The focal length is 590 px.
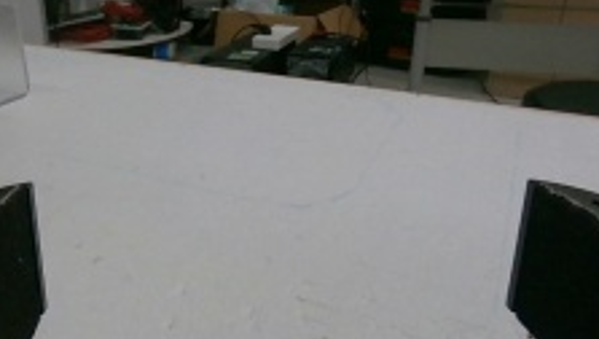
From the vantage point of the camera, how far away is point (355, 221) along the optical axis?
0.269 metres

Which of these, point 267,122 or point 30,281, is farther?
point 267,122

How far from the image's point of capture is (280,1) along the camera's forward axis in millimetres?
2882

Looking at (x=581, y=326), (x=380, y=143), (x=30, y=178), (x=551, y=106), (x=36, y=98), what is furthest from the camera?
(x=551, y=106)

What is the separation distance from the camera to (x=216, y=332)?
195mm

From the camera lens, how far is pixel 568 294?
0.289 feet

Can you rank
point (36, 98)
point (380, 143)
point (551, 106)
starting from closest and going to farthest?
1. point (380, 143)
2. point (36, 98)
3. point (551, 106)

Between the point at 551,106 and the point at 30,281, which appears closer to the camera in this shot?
the point at 30,281

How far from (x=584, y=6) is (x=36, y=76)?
2279 millimetres

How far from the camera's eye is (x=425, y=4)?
5.907 feet

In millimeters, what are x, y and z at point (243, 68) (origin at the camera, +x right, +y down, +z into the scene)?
(-168, -291, 1695)

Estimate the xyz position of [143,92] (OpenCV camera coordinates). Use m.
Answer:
(-0.118, -0.058, 0.431)

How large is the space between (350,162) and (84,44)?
2.906 meters

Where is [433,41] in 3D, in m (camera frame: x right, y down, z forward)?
(0.400, -0.388, 1.874)

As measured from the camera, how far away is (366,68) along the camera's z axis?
9.583 feet

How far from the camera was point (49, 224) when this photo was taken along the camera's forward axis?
0.252 meters

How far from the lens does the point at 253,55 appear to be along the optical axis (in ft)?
5.694

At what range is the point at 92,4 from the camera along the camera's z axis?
10.112ft

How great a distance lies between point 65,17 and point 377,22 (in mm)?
1618

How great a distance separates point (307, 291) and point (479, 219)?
3.89 inches

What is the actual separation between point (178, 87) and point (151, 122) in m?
0.077

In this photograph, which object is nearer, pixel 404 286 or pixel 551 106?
pixel 404 286

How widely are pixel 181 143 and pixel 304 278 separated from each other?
0.149 meters
